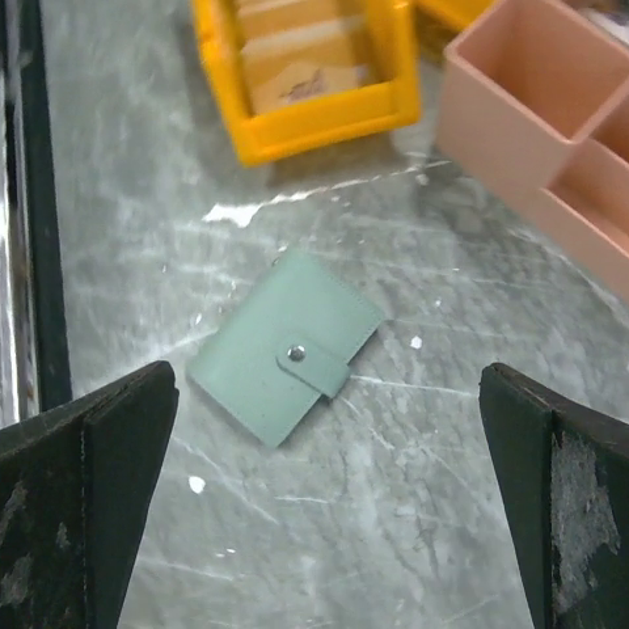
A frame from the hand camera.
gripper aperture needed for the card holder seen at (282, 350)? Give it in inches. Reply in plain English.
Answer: About 4.2 inches, judging by the image.
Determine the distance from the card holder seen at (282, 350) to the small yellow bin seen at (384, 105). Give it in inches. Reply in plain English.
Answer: Straight line: 6.5 inches.
